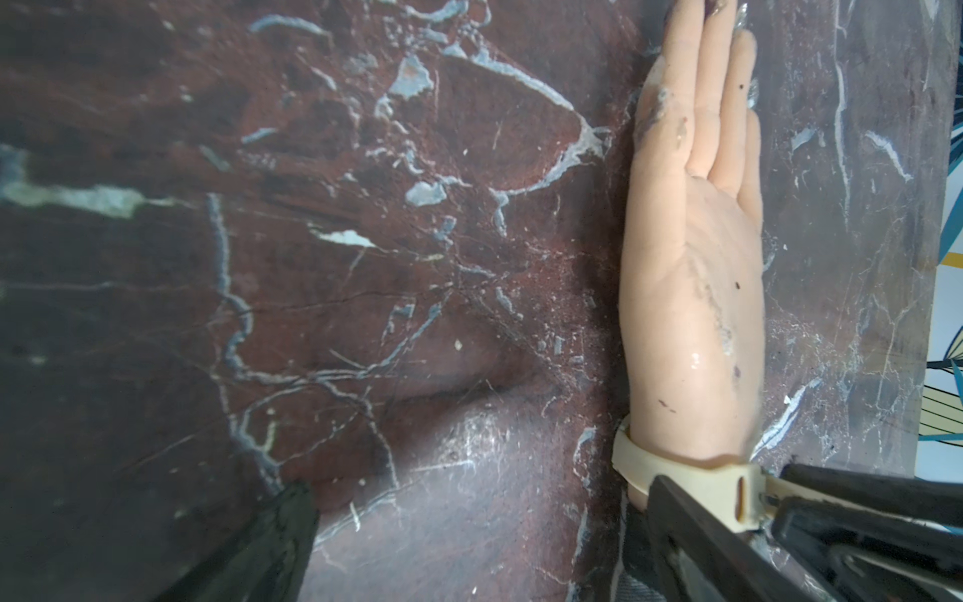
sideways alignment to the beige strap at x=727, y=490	3.3 inches to the right
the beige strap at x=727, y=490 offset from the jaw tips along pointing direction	0.5 inches
